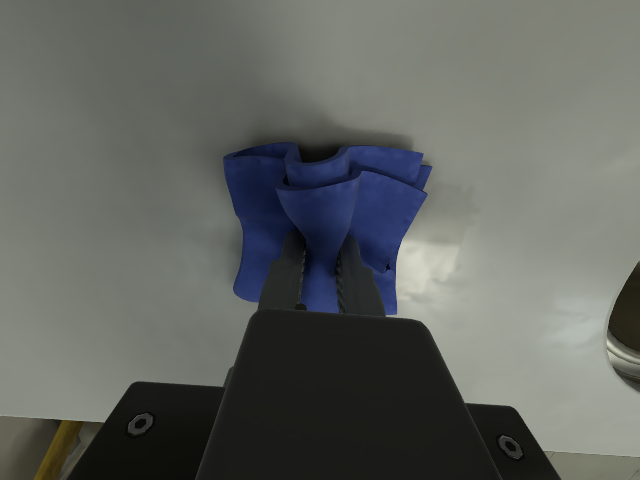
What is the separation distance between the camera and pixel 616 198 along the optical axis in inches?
6.54

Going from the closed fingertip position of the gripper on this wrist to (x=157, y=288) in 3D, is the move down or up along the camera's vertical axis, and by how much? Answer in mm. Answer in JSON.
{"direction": "down", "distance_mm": 30}

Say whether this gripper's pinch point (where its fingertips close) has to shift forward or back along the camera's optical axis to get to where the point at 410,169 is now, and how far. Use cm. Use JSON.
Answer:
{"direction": "back", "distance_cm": 2.0}

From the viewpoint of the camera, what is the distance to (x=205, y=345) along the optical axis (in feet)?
0.706

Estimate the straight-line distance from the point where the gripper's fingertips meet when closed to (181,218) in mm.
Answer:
86

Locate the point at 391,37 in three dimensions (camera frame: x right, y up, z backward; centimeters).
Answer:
(3.4, 9.5, -13.5)

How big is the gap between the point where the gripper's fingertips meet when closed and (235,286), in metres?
0.057

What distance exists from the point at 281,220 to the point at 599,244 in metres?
0.196

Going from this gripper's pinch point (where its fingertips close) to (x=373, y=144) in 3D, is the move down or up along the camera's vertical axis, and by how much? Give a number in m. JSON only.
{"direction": "up", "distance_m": 0.055}

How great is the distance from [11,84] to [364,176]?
7.23 inches

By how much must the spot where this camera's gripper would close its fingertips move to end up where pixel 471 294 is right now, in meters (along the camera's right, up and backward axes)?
(0.102, -0.034, -0.026)

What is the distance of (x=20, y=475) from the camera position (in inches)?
53.99

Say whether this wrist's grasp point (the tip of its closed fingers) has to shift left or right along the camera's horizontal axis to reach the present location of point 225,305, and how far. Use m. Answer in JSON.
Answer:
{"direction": "left", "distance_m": 0.066}

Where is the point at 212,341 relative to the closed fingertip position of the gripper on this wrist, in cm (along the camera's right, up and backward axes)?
(-8.0, -7.2, -4.5)

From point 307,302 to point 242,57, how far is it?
125 mm

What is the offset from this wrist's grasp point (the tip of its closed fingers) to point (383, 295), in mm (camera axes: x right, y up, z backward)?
(38, -30, -5)

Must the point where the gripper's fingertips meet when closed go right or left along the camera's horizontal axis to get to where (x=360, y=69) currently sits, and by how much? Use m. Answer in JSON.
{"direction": "right", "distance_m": 0.020}

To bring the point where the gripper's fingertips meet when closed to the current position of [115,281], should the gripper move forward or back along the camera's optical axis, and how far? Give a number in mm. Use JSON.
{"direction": "forward", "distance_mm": 24}

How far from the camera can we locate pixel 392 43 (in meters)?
0.136

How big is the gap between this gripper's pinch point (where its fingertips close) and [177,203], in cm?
8.8
